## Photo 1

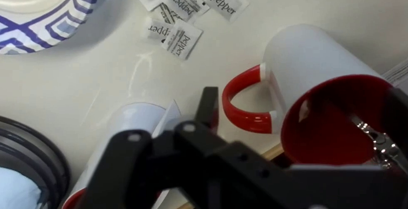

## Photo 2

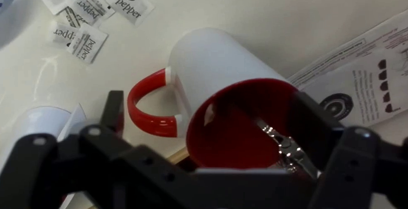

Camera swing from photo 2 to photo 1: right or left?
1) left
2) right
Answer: 1) left
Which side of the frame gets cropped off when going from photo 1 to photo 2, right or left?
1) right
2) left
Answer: 2) left
